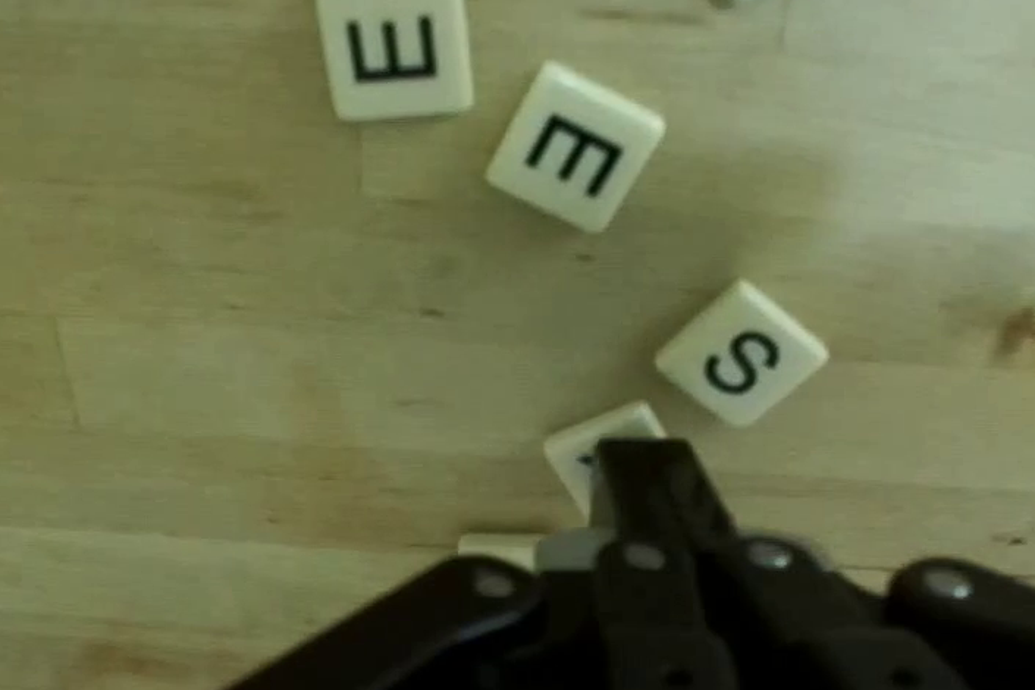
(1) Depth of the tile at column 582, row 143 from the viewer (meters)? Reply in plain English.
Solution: The distance from the camera to the tile at column 582, row 143 is 0.146 meters.
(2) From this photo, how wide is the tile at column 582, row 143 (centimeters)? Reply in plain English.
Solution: The physical width of the tile at column 582, row 143 comes out to 1.9 centimeters.
